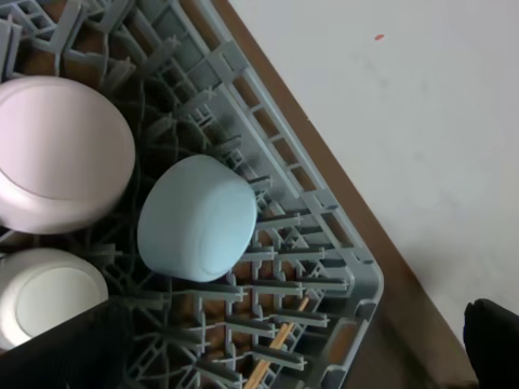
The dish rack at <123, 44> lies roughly 37.9 centimetres from the fingertips.
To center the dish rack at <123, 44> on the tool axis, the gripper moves 18.1 centimetres to the left and 5.3 centimetres up.
